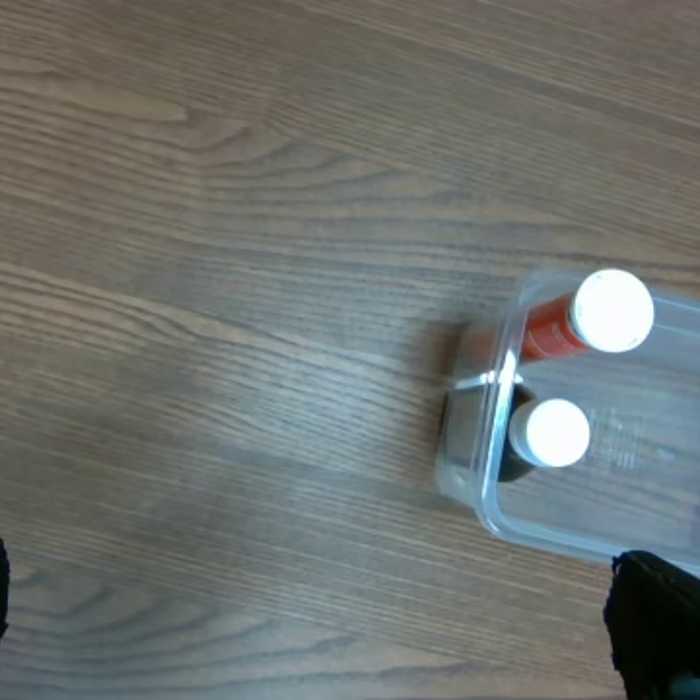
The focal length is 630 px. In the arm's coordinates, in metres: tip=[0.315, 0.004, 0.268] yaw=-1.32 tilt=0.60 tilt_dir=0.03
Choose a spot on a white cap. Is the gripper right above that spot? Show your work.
White cap: at (547, 420)
Where the gripper would land: (233, 469)
Error right in the image ≈ 0.132 m
Error up in the image ≈ 0.028 m
Image right, in the arm's axes = (cos(yaw), sin(yaw)) = (cos(-1.32), sin(-1.32)) = (0.248, -0.969)
Image up, in the arm's axes = (-sin(yaw), cos(yaw)) = (0.969, 0.248)
Move = error right × image right + error up × image up = 0.132 × (0.248, -0.969) + 0.028 × (0.969, 0.248) = (0.060, -0.121) m
New position = tip + move = (0.315, 0.004) + (0.060, -0.121) = (0.375, -0.117) m
Distance to move = √(0.060² + (-0.121)²) = 0.135 m
Lined up (within 0.02 m)? 0.135 ≥ 0.02, so no
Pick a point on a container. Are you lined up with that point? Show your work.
Container: at (642, 496)
Where the gripper would land: (233, 469)
Error right in the image ≈ 0.260 m
Error up in the image ≈ -0.017 m
Image right, in the arm's axes = (cos(yaw), sin(yaw)) = (cos(-1.32), sin(-1.32)) = (0.248, -0.969)
Image up, in the arm's axes = (-sin(yaw), cos(yaw)) = (0.969, 0.248)
Move = error right × image right + error up × image up = 0.260 × (0.248, -0.969) + (-0.017) × (0.969, 0.248) = (0.048, -0.256) m
New position = tip + move = (0.315, 0.004) + (0.048, -0.256) = (0.363, -0.252) m
Distance to move = √(0.048² + (-0.256)²) = 0.260 m
Lined up (within 0.02 m)? 0.260 ≥ 0.02, so no
